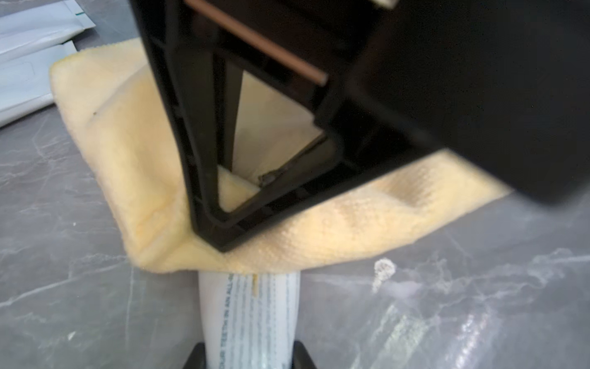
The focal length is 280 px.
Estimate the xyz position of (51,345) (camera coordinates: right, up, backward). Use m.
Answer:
(-0.095, -0.059, -0.093)

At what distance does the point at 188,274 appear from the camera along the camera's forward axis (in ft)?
0.360

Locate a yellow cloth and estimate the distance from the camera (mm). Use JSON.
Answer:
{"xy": [140, 161], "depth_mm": 96}

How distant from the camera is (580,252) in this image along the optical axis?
0.128m

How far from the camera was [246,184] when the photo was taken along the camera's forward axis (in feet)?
0.297

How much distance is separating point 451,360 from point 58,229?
0.556 ft

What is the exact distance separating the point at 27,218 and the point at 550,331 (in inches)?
8.72

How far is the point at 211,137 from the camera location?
77 millimetres

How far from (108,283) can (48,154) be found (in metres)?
0.082

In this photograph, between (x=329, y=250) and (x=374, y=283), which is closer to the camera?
(x=329, y=250)

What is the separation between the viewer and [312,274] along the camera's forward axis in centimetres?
11.5

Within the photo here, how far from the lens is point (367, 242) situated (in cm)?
9.3

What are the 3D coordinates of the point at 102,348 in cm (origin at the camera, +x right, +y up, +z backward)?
(-7.4, -5.9, -9.4)

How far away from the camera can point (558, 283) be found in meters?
0.121

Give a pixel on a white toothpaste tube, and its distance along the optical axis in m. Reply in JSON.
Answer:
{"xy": [250, 308], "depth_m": 0.089}

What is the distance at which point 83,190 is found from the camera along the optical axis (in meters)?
0.124

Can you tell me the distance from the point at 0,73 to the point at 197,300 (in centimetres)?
17.2

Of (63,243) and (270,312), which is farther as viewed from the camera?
(63,243)

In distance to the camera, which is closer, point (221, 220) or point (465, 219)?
point (221, 220)
